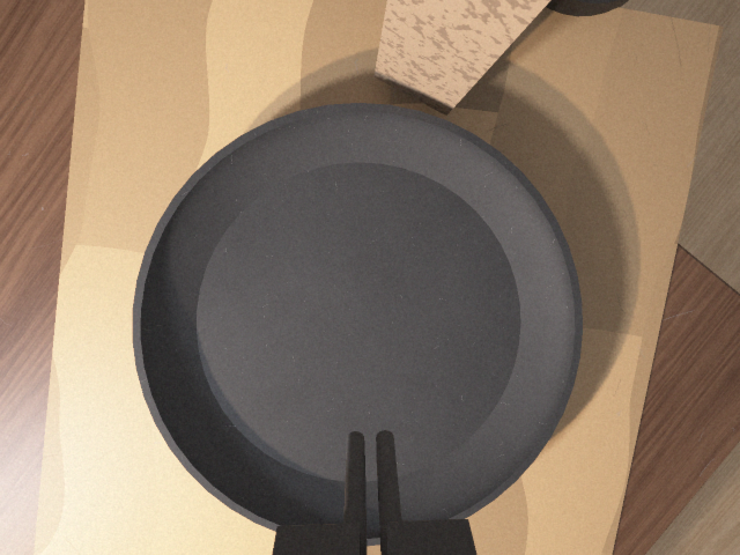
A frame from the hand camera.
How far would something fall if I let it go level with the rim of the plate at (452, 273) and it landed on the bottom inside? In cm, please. Around 2.0 cm
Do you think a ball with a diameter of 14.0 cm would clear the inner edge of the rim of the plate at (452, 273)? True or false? True
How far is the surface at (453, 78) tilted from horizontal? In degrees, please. Around 90°
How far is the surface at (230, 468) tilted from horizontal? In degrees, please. Around 38°
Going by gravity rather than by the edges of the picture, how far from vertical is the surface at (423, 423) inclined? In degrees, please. Around 90°
